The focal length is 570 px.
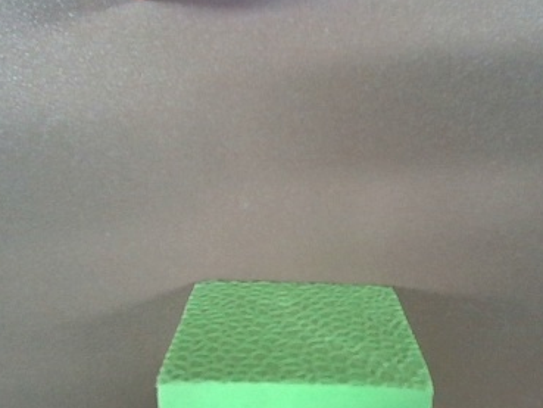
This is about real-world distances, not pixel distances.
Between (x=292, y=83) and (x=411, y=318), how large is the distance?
0.269 ft

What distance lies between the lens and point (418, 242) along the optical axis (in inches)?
6.80

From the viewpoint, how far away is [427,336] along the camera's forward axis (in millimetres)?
180

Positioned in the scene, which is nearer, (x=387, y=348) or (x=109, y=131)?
(x=387, y=348)

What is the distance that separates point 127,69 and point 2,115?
0.123ft

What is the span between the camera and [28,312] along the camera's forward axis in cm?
18.2

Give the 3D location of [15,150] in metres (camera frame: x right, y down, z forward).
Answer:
(-0.072, -0.014, 0.171)

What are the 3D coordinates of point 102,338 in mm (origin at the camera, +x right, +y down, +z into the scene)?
(-53, 43, 183)

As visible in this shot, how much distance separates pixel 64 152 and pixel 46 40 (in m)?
0.030

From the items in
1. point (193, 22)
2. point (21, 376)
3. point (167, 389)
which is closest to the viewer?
point (167, 389)

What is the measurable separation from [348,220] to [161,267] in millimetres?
59

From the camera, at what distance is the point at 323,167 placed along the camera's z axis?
16.9cm

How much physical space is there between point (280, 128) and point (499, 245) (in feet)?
0.251

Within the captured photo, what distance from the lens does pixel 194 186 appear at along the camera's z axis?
171mm

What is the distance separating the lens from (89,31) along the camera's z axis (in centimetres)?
16.3

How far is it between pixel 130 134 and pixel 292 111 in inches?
1.82

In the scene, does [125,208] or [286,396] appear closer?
[286,396]

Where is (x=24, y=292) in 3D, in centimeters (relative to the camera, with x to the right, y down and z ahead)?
(-7.5, 2.7, 18.1)

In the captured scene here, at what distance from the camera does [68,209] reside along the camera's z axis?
174 mm

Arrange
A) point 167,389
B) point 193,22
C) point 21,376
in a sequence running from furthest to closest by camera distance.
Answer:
1. point 21,376
2. point 193,22
3. point 167,389

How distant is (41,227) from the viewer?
0.577ft

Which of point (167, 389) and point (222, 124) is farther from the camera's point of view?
point (222, 124)

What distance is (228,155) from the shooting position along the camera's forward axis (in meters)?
0.169
